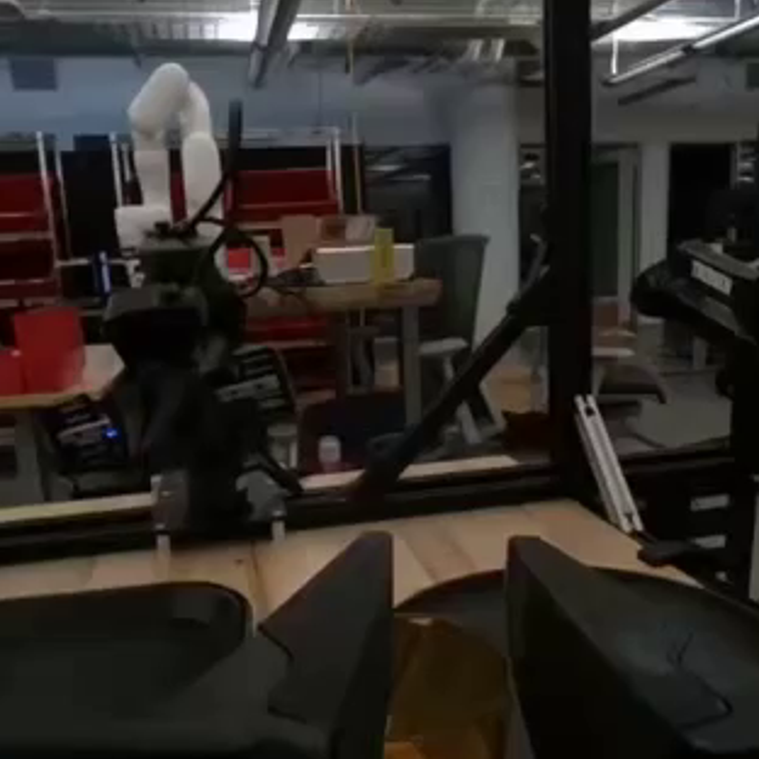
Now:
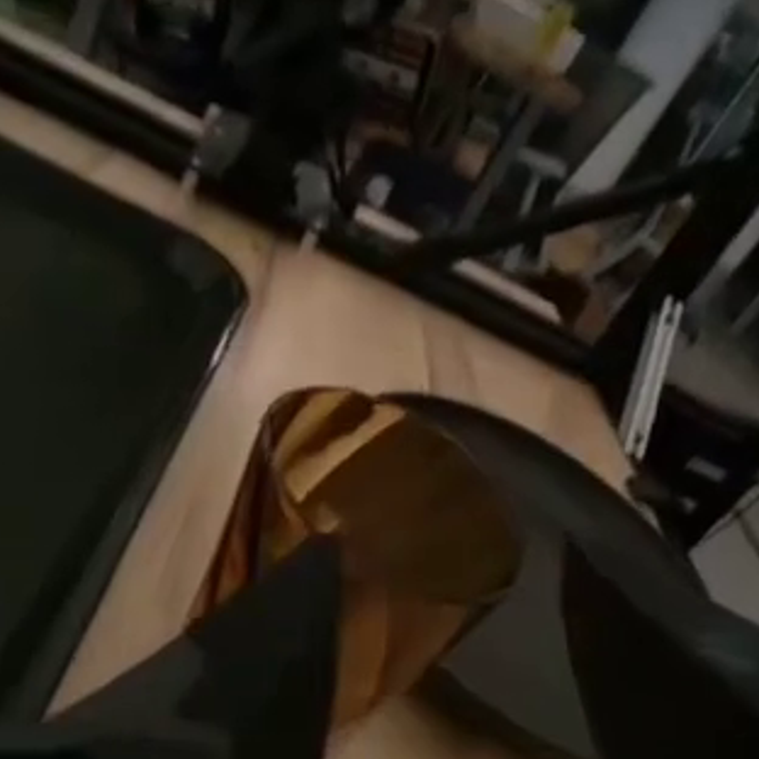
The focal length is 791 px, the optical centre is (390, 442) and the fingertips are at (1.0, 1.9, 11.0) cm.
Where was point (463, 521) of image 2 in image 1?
[468, 661]
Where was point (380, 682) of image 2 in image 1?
out of view
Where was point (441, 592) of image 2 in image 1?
[460, 721]
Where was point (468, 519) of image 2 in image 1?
[475, 664]
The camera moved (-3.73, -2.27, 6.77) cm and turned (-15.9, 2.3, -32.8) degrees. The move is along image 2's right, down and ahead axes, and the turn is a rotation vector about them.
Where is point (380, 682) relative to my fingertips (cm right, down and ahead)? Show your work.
In image 1: out of view, so can't triangulate
Depth by eye ≈ 23.6 cm
Right of the camera = (x − centre x) × depth / focal length = (380 − 390) × 23.6 / 791 = -0.3 cm
Down from the camera = (y − centre y) × depth / focal length = (682 − 442) × 23.6 / 791 = 7.2 cm
Offset = (right, down, depth) − fingertips = (-0.3, 7.2, 23.6) − (1.0, 1.9, 11.0) = (-1.3, 5.3, 12.6) cm
Is that point where the fingertips would close? no
